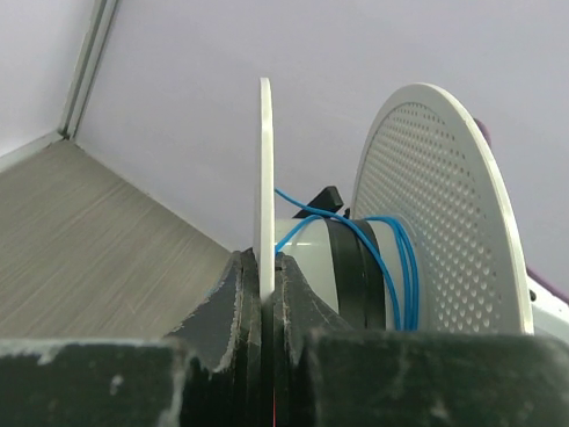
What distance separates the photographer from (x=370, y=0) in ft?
2.214

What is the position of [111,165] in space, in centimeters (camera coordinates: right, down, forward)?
(-34.9, -9.7, 90.6)

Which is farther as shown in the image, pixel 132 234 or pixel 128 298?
pixel 132 234

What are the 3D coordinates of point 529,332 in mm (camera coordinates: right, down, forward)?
(59, 29, 111)

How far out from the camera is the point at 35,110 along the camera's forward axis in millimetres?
807

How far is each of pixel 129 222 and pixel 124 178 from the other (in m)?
0.121

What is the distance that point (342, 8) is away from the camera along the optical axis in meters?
0.690

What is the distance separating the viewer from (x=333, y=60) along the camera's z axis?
0.732m

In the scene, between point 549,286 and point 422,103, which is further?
point 549,286

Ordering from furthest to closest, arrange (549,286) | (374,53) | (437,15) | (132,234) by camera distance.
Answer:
(132,234)
(374,53)
(437,15)
(549,286)

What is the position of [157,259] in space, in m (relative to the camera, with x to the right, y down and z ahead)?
(-0.225, 0.080, 0.798)

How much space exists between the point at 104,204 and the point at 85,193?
0.041 meters

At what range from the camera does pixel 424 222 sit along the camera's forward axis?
16.9 centimetres

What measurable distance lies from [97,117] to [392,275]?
2.853 feet

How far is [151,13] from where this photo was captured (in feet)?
2.536

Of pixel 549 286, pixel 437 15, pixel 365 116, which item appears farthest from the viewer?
pixel 365 116

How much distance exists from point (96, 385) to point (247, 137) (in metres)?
0.821

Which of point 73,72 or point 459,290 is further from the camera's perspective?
point 73,72

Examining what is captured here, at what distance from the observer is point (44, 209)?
74.7 cm

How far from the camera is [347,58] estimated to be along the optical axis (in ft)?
2.374

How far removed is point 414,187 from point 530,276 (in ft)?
1.266

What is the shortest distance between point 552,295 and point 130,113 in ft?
2.492

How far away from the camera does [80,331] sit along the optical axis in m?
0.635
